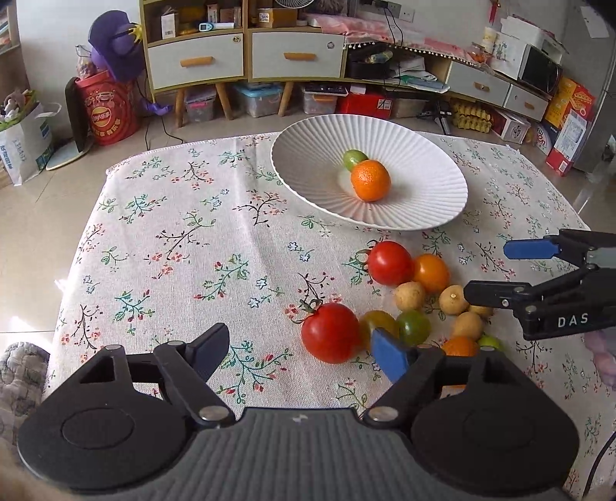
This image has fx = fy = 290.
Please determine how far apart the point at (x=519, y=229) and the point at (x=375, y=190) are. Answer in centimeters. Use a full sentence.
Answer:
The actual distance between the point at (x=519, y=229) and the point at (x=375, y=190) is close to 21.8 centimetres.
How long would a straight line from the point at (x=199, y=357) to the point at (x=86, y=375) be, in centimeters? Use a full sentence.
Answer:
The direct distance between the point at (x=199, y=357) and the point at (x=86, y=375) works out to 4.8 centimetres.
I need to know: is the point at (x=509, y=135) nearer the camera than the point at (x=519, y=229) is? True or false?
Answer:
False.
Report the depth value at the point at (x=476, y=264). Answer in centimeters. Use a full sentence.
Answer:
From the viewpoint of this photo, the point at (x=476, y=264) is 24.2 centimetres away.
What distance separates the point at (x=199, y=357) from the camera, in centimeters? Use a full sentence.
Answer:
Seen from the camera, the point at (x=199, y=357) lies at a depth of 10.6 centimetres.
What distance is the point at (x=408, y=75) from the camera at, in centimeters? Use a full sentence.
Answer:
The point at (x=408, y=75) has a depth from the camera of 99.1 centimetres.
